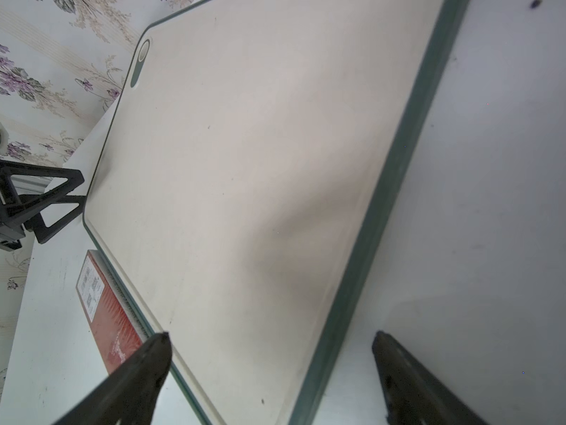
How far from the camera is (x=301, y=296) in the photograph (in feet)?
0.380

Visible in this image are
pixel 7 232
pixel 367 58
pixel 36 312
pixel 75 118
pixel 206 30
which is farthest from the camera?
pixel 75 118

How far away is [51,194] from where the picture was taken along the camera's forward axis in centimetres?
26.9

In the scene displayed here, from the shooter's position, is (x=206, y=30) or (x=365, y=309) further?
(x=206, y=30)

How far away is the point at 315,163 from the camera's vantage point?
0.389 ft

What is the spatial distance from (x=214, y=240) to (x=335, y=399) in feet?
0.319

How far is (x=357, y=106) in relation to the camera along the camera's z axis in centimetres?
11.3

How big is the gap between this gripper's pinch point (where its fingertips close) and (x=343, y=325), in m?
0.035

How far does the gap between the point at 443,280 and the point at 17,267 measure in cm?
85.7

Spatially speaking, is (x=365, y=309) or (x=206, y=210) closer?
(x=365, y=309)

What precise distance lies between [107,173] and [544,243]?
39.1 centimetres

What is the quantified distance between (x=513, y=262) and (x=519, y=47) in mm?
74

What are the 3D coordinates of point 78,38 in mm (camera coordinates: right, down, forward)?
(-313, -247, 336)

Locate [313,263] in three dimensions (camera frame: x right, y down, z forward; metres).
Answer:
(0.014, 0.023, 0.114)

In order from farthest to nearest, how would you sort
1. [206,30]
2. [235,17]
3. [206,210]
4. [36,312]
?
[36,312], [206,30], [235,17], [206,210]

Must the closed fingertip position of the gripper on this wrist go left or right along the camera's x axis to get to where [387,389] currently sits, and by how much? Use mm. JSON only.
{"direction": "right", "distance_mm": 45}

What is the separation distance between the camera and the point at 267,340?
0.398ft

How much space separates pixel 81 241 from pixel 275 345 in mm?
331

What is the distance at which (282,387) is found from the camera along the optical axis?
11.5cm

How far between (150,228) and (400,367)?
0.196 metres

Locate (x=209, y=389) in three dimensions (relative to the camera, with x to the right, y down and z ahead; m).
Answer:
(-0.043, 0.095, 0.135)

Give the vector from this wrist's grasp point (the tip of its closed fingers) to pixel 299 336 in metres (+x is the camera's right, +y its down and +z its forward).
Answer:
(0.015, 0.005, 0.019)

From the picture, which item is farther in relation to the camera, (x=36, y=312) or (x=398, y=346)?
(x=36, y=312)

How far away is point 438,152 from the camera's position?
0.333 ft

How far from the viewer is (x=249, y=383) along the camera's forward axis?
12.4 cm

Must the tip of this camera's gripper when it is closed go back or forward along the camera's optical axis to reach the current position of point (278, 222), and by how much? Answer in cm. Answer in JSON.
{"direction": "forward", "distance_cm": 2.9}

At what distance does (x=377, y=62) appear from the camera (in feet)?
0.370
